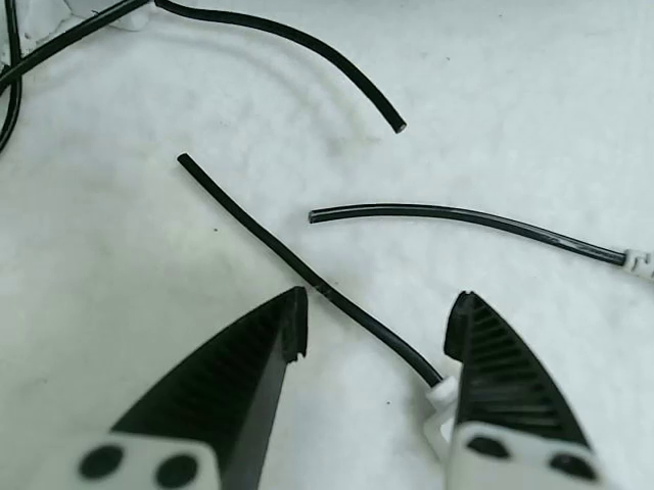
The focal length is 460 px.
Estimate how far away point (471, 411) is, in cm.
8.6
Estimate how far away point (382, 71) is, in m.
0.219
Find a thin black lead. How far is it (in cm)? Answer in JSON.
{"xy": [297, 260], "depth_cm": 18.3}
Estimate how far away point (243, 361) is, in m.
0.101
